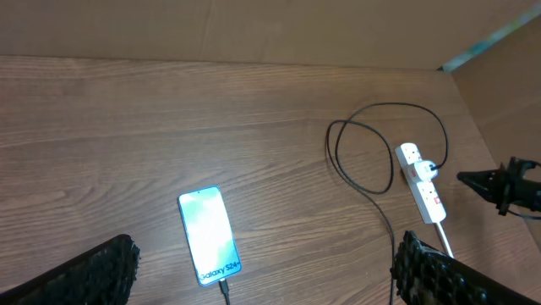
[INFO] estimated width of the phone (millimeters): 76
[INFO] nearer to lens (the phone / the socket): phone
[INFO] the phone maximum length (millimeters): 157
